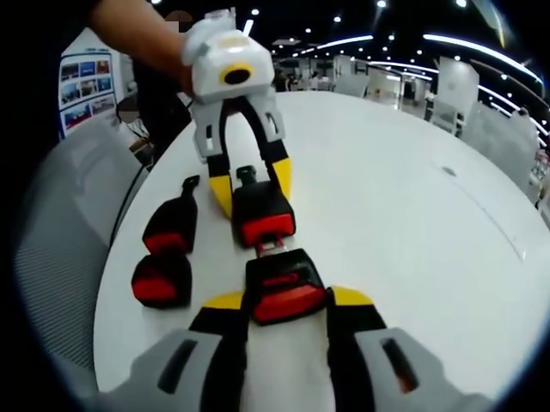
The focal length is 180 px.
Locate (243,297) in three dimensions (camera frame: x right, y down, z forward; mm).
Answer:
(-22, 51, 97)

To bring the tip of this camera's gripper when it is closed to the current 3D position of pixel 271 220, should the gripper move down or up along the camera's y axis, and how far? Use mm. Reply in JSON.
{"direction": "up", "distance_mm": 54}

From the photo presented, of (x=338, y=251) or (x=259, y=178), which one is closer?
(x=338, y=251)

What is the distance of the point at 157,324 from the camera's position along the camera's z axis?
10.2 cm

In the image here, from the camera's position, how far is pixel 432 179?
9.29 inches

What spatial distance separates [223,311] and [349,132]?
17.59 inches

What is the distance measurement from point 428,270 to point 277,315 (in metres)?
0.146

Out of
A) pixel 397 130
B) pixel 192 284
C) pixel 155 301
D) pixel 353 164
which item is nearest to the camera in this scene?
pixel 155 301

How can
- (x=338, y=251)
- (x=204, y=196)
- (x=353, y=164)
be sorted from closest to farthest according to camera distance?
(x=338, y=251) < (x=204, y=196) < (x=353, y=164)

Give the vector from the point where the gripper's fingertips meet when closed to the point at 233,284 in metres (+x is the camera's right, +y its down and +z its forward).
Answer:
(-0.042, -0.002, 0.010)

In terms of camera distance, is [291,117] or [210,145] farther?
[291,117]

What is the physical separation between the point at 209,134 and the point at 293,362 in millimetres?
205

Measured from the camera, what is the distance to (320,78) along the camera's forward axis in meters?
4.267

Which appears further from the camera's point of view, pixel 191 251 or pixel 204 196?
pixel 204 196

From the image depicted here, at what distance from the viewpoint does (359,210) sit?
19.2 cm

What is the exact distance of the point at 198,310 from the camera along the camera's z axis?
117 millimetres

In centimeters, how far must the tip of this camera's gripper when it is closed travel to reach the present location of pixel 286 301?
2.9

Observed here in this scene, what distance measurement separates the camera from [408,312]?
0.101 metres

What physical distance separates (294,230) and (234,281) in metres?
0.068

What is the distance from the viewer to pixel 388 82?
3806 mm

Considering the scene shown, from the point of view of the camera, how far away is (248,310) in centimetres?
9.8

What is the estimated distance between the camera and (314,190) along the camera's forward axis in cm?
22.4

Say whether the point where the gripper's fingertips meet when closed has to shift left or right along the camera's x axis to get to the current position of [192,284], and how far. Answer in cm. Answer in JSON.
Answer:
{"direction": "left", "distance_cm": 8.0}

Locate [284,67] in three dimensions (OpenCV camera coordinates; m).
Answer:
(0.134, -4.633, 4.538)

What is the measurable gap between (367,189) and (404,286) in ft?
0.457

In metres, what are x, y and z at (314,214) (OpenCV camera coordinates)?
(0.037, 0.004, 0.192)

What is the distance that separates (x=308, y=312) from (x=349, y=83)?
1.719 meters
